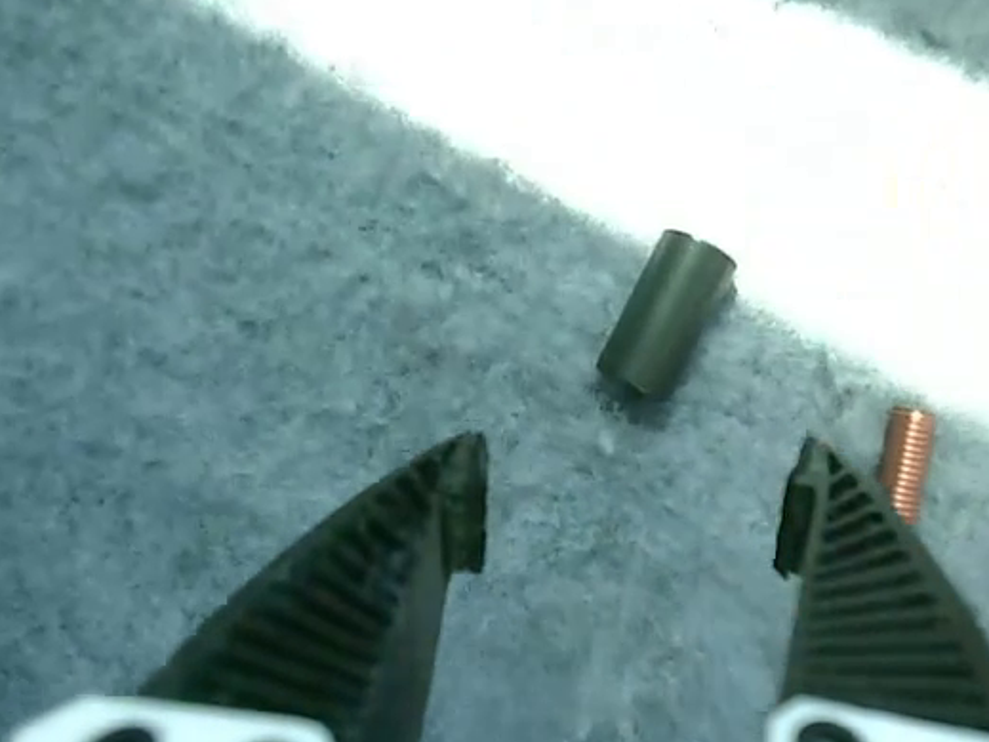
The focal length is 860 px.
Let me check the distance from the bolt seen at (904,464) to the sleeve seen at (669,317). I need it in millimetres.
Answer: 57 mm.
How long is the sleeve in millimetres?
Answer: 34 mm.
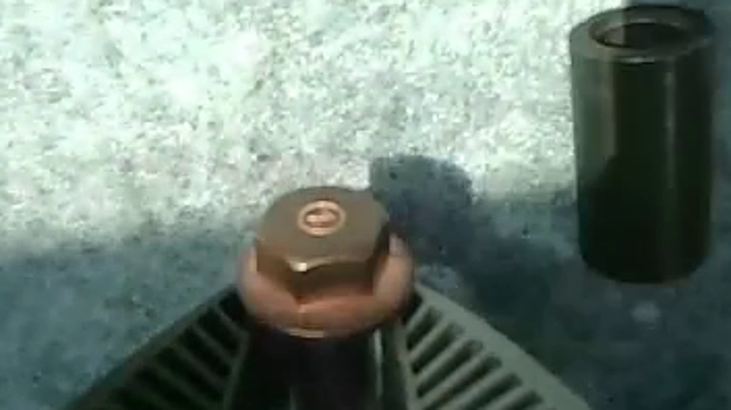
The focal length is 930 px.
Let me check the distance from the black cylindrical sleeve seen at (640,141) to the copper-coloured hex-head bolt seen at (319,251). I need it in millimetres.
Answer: 41 mm.
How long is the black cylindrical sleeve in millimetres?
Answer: 36 mm.
